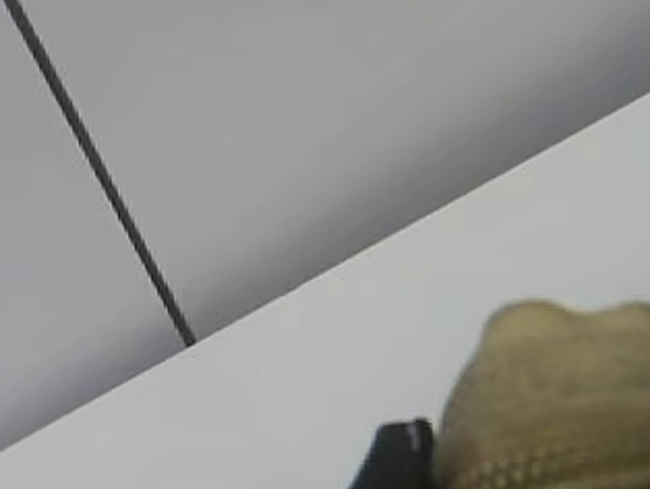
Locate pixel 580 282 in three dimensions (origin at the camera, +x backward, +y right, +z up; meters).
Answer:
(-0.440, 0.113, -0.017)

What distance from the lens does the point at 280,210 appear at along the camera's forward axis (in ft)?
1.71

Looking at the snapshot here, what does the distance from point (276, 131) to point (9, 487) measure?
0.20 metres

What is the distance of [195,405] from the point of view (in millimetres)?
455

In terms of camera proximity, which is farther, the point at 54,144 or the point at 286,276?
the point at 286,276

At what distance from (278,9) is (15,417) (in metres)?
0.23

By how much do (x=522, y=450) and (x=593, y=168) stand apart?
0.42 metres

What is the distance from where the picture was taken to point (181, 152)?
1.580 feet

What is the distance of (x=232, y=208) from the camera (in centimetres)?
50.7

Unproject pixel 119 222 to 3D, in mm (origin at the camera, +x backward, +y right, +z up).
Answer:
(-481, -94, 10)

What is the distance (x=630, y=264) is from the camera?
1.444ft

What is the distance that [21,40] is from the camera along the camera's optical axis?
42.6cm

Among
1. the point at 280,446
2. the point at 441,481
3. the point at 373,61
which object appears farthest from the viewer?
the point at 373,61

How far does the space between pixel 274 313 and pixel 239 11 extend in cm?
14.0

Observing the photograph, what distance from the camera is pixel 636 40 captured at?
596 millimetres

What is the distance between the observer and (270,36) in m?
0.48

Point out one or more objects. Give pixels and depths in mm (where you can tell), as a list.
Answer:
- zipper (599,481)
- grey panelled wall (288,15): 478 mm

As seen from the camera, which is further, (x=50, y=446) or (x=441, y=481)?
(x=50, y=446)
